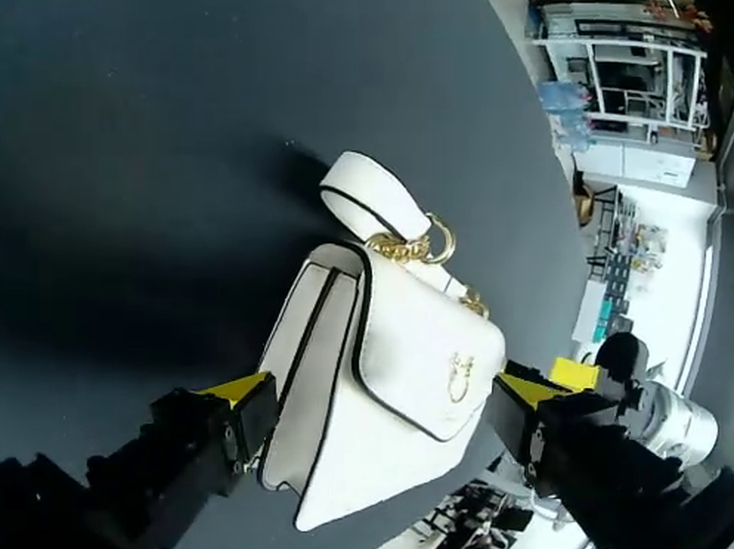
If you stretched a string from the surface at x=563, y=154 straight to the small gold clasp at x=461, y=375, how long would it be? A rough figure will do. ~4.32 meters.
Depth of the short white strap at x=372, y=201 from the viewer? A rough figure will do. ~0.12 meters.
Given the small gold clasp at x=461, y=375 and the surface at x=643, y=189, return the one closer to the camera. The small gold clasp at x=461, y=375.
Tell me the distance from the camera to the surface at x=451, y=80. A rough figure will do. ~0.22 meters.
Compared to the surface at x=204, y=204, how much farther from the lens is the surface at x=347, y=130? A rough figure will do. ~0.04 meters.
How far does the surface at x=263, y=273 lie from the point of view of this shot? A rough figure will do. ~0.15 meters.
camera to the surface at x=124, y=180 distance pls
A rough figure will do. ~0.09 meters.
